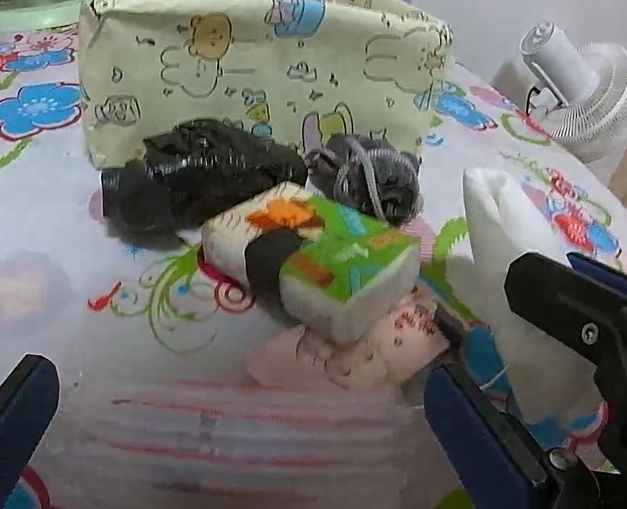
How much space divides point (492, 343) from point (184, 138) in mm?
162

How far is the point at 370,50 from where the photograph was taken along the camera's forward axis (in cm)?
20.9

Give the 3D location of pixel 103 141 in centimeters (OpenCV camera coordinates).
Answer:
(-10.7, -5.9, 20.4)

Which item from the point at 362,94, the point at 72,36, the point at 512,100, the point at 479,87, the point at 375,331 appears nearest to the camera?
the point at 375,331

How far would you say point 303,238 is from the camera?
16.7 centimetres

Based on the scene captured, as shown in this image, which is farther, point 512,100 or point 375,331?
point 512,100

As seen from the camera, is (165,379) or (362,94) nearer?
(165,379)

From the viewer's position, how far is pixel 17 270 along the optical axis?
15.8 cm

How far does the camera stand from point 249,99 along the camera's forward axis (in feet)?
0.695

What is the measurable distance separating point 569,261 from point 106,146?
0.707 feet

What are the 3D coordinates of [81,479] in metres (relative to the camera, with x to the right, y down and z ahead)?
(-0.067, 0.070, 0.107)

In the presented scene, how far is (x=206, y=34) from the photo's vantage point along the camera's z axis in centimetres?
17.9

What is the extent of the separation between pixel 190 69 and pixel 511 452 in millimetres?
197

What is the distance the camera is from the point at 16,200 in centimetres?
18.8

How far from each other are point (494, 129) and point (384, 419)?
32.2 centimetres

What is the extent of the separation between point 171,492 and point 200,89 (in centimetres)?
17.6

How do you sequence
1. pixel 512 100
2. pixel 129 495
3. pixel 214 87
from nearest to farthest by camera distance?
1. pixel 129 495
2. pixel 214 87
3. pixel 512 100

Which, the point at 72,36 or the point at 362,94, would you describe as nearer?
the point at 362,94

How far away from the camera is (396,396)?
15.6 centimetres

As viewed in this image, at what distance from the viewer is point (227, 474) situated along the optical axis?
0.402ft

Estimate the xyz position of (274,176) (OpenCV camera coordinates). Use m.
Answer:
(-0.017, -0.036, 0.200)

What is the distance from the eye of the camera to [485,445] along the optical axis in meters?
0.081

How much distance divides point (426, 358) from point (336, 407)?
0.139ft
